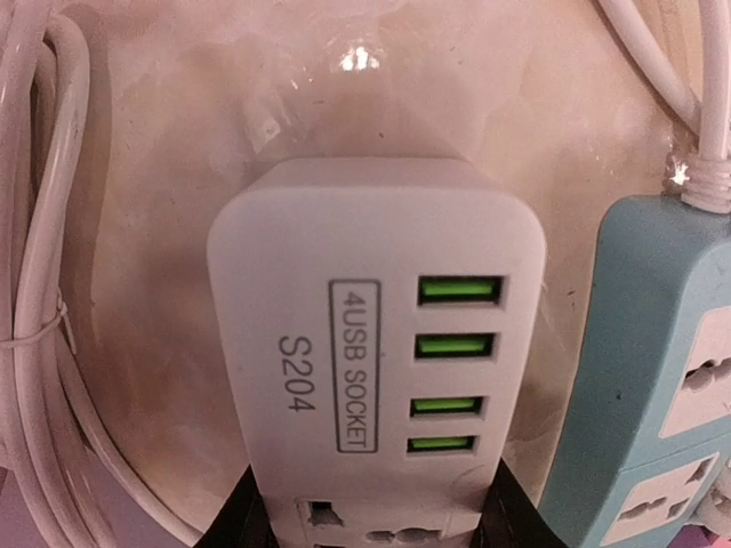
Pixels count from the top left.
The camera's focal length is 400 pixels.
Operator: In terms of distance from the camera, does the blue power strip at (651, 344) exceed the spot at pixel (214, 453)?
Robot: Nope.
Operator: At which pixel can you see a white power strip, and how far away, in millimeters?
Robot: (344, 287), 55 mm
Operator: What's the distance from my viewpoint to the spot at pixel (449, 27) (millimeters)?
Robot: 69
